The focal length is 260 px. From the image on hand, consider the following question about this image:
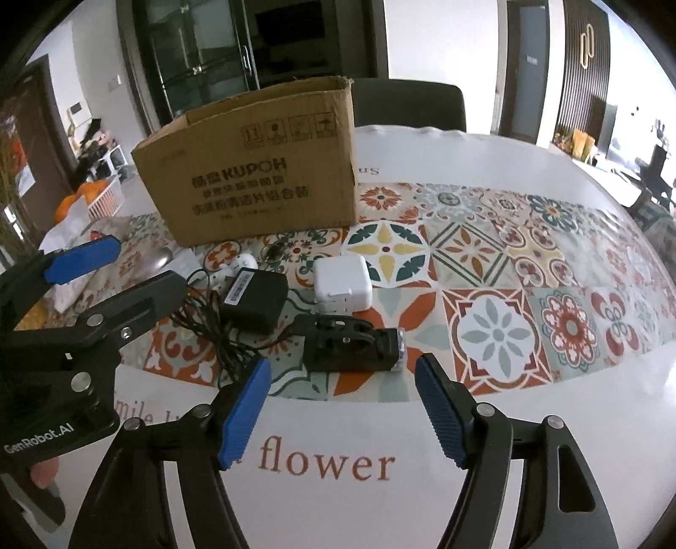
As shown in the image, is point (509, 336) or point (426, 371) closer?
point (426, 371)

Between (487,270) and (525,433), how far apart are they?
0.197 m

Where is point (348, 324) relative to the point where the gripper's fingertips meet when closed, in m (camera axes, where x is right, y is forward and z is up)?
(0.003, 0.026, 0.016)

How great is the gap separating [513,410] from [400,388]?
3.51 inches

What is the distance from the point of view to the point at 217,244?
288 mm

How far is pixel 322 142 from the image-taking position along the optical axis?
19.6cm

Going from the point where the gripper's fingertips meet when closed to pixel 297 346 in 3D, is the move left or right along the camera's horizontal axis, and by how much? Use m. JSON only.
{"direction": "left", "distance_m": 0.036}

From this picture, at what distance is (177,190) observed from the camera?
0.221 metres

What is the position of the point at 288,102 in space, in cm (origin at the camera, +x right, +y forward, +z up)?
(-4.3, 16.5, 15.0)

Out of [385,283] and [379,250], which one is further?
[379,250]

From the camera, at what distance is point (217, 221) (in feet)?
0.856

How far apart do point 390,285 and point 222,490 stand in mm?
201

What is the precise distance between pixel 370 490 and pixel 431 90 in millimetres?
868

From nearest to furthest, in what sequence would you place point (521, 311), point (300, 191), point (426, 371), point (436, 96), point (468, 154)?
point (426, 371), point (521, 311), point (300, 191), point (468, 154), point (436, 96)

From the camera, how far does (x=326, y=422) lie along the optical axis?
0.159m

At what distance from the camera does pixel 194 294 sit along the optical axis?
24.1 centimetres

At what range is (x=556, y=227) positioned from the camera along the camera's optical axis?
0.262 m

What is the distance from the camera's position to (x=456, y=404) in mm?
76

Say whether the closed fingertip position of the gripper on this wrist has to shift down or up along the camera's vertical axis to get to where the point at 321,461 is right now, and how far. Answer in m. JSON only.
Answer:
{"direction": "down", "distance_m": 0.074}

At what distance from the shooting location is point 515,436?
62 mm

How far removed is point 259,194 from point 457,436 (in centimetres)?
25.2

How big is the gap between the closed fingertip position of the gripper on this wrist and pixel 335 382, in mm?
55

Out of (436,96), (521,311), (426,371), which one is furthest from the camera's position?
(436,96)

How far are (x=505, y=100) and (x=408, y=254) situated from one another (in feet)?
11.881

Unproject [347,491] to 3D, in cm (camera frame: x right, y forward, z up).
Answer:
(0.4, 12.8, -12.6)

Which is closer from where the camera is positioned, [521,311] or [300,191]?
[521,311]

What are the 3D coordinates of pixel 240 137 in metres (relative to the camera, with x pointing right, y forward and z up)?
(-0.089, 0.186, 0.134)
